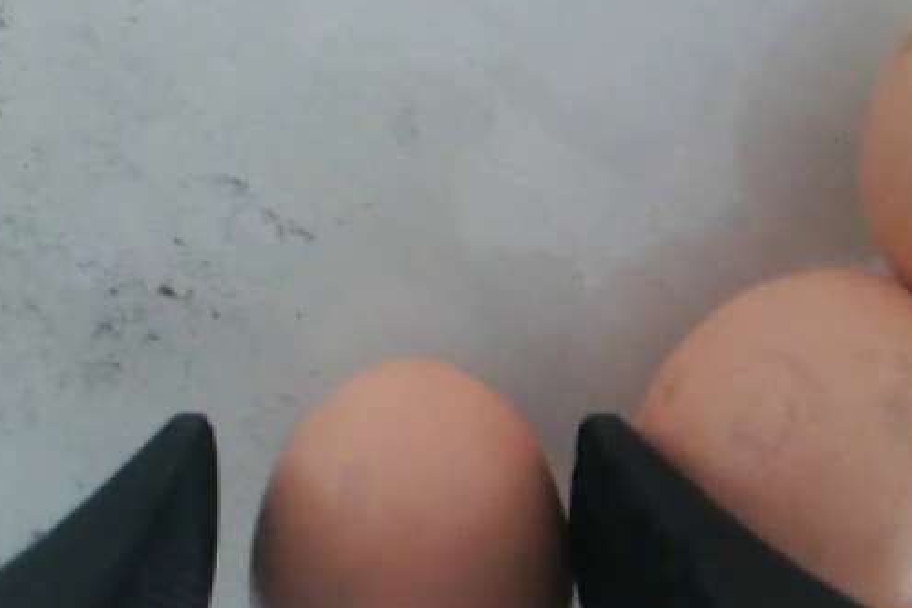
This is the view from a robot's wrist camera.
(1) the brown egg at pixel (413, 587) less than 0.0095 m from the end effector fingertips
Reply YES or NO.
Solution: NO.
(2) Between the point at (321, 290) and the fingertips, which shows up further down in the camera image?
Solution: The fingertips.
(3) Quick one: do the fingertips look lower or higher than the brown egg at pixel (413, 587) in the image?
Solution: Higher.
